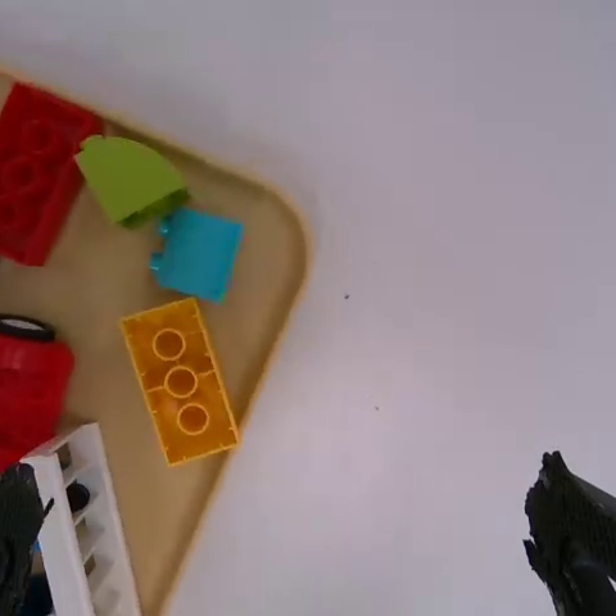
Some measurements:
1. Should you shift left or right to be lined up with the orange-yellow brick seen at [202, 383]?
Left.
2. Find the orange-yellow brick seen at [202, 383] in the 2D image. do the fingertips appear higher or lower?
Lower.
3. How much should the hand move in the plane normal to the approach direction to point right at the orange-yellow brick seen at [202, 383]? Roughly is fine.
Left by 1 in, then down by 2 in.
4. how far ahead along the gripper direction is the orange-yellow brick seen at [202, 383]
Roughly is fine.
~4 in.
